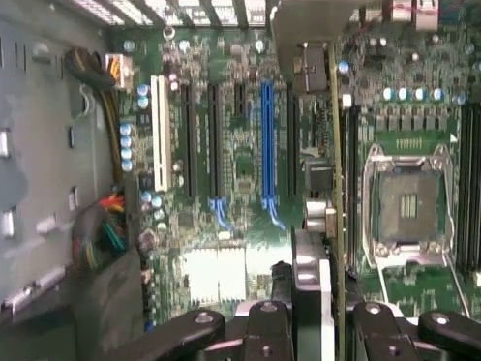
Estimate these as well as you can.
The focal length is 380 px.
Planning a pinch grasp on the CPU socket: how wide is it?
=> ~7.3cm
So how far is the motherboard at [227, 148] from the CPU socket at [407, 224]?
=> ~16.0cm
